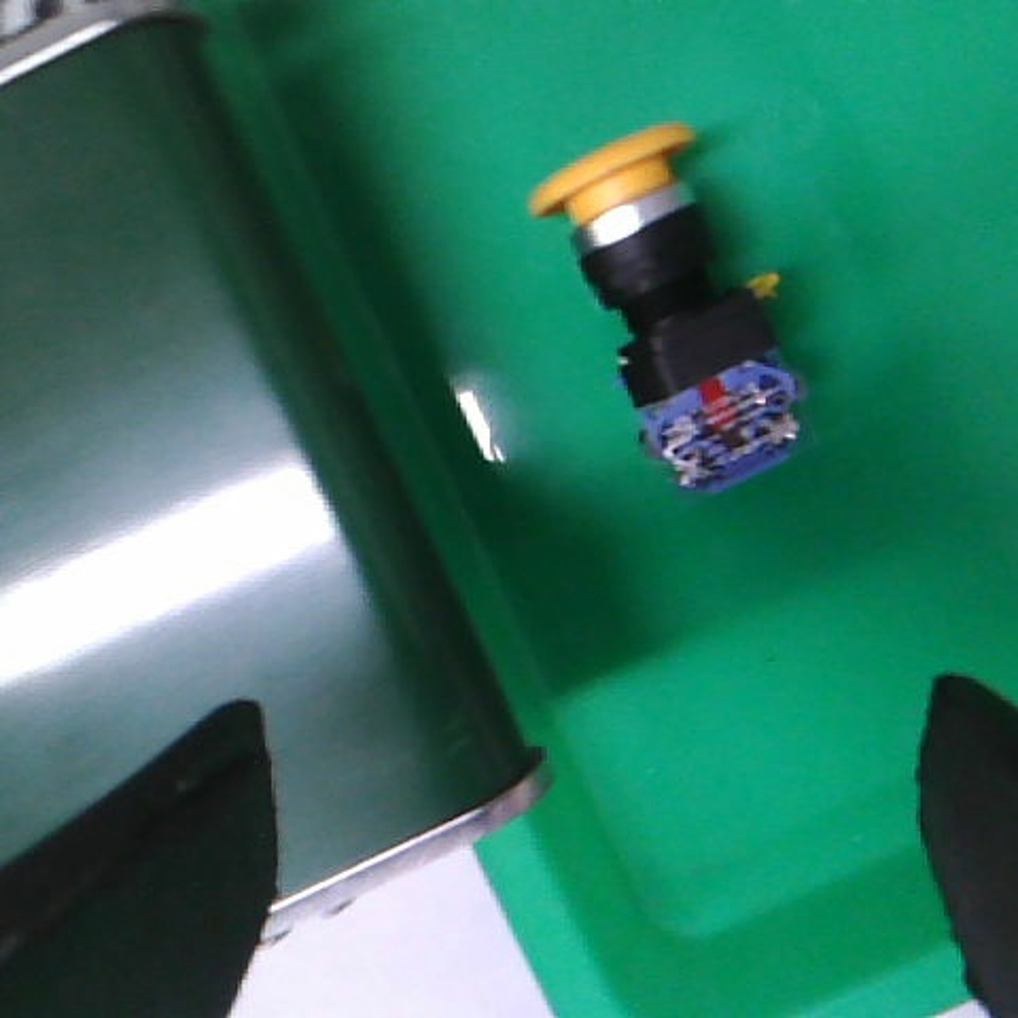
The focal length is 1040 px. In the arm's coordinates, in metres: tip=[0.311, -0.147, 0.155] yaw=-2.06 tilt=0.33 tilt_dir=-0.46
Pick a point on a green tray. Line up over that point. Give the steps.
Green tray: pixel (1006, 202)
Going straight down, the gripper lands at: (615, 599)
Error right in the image ≈ 0.096 m
Error up in the image ≈ 0.093 m
Image right, in the arm's axes = (cos(yaw), sin(yaw)) = (cos(-2.06), sin(-2.06)) = (-0.470, -0.883)
Image up, in the arm's axes = (-sin(yaw), cos(yaw)) = (0.883, -0.470)
Move = error right × image right + error up × image up = 0.096 × (-0.470, -0.883) + 0.093 × (0.883, -0.470) = (0.037, -0.128) m
Goal = tip + move = (0.311, -0.147) + (0.037, -0.128) = (0.348, -0.275) m
Length of the move = √(0.037² + (-0.128)²) = 0.133 m
Already lined up (within 0.02 m)? 0.133 ≥ 0.02, so no
